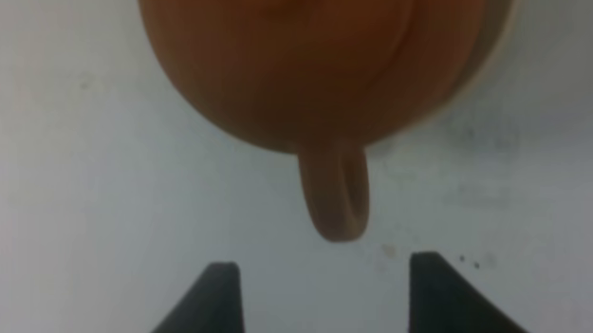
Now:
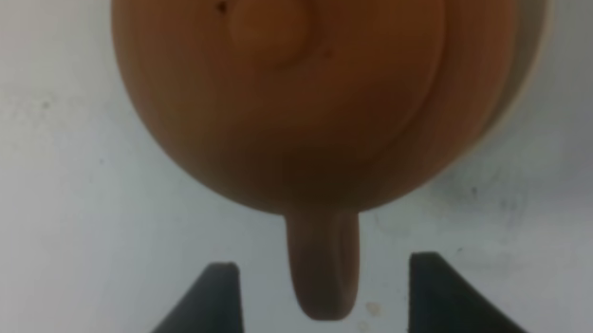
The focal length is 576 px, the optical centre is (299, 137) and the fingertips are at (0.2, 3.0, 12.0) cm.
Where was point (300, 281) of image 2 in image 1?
[314, 207]
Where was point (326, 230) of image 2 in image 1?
[334, 162]
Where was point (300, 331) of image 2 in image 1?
[319, 262]
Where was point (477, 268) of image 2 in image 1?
[477, 204]
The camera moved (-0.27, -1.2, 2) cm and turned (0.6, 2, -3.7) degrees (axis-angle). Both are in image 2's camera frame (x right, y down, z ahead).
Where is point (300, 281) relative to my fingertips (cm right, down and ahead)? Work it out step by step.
Match in image 1: (314, 207)
Lens distortion: small
Without the rotation = (314, 207) rotated by (-0.6, -2, 3.7) degrees = (289, 213)
Parallax in y = 213 - 281 = -68 px
Pixels from centre = 213 - 137 = 76 px
Depth = (focal length * move down - pixels from centre * move ahead) / parallax = (576 * (-1.2) - 76 * 2) / (-68) = (-691.2 - 152) / (-68) = -843.2 / (-68) = 12.4 cm
Right of the camera = (x - centre x) * depth / focal length = (300 - 299) * 12.4 / 576 = 0.0 cm
Down from the camera = (y - centre y) * depth / focal length = (281 - 137) * 12.4 / 576 = 3.1 cm
Offset = (right, down, depth) - fingertips = (0.0, 3.1, 12.4) - (0.2, 3.0, 12.0) = (-0.2, 0.1, 0.4) cm
Is that point where the fingertips would close? yes
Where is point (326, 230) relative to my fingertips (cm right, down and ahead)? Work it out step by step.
Match in image 1: (334, 162)
Lens distortion: small
Without the rotation = (334, 162) rotated by (-0.6, -2, 3.7) degrees = (312, 170)
Parallax in y = 170 - 230 = -60 px
Pixels from centre = 170 - 137 = 33 px
Depth = (focal length * move down - pixels from centre * move ahead) / parallax = (576 * (-1.2) - 33 * 2) / (-60) = (-691.2 - 66) / (-60) = -757.2 / (-60) = 12.6 cm
Right of the camera = (x - centre x) * depth / focal length = (326 - 299) * 12.6 / 576 = 0.6 cm
Down from the camera = (y - centre y) * depth / focal length = (230 - 137) * 12.6 / 576 = 2.0 cm
Offset = (right, down, depth) - fingertips = (0.6, 2.0, 12.6) - (0.2, 3.0, 12.0) = (0.4, -1.0, 0.6) cm
Is that point where the fingertips would close? maybe
